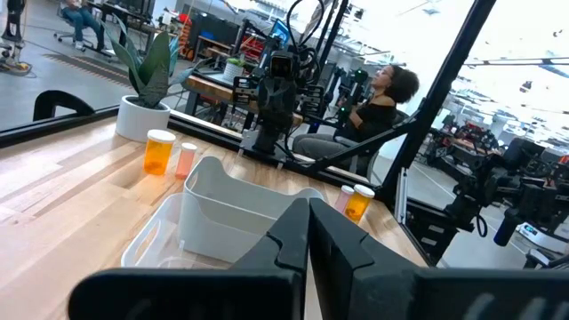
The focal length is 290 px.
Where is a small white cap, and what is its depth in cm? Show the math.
Location: (158, 136)
Endpoints: (147, 134), (174, 138)
Span in the image = sqrt((174 - 147)**2 + (138 - 134)**2) = 27 px
Physical span ~ 4.3 cm
Distance = focal length * physical span / span in the image = 290 * 4.3 / 27 = 46.2 cm
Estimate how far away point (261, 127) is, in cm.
75.2
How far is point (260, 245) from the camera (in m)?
0.068
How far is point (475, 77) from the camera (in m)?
3.897
